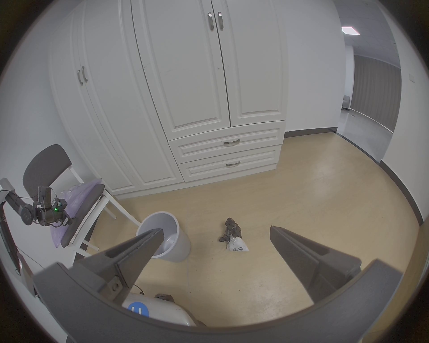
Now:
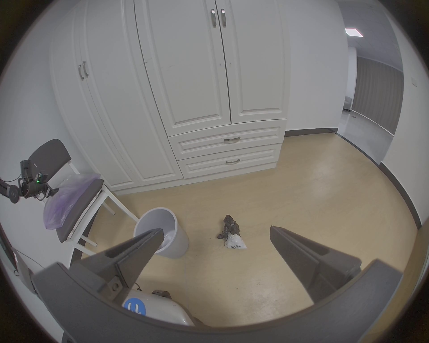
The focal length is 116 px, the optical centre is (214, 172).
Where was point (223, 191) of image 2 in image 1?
[224, 194]
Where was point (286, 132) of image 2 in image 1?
[286, 133]
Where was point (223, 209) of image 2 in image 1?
[224, 212]
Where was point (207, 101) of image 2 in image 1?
[206, 105]
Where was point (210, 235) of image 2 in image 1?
[211, 238]
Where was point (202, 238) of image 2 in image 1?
[203, 241]
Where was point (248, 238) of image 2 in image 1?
[250, 240]
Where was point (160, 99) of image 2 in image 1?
[159, 104]
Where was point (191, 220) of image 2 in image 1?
[192, 223]
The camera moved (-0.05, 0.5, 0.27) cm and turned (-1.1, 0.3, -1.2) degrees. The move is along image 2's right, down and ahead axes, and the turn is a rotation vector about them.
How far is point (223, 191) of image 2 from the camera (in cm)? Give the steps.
Match in image 1: (224, 194)
Lens distortion: small
With the camera's turn undone = (224, 194) rotated by (1.1, -0.3, 1.2) degrees = (223, 192)
Disparity in y = 192 - 191 = 1 px, too small to triangulate
Depth by eye ≈ 86.2 cm
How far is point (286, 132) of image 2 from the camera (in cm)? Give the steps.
Match in image 1: (286, 133)
Lens distortion: too large to triangulate
Depth by eye ≈ 133.3 cm
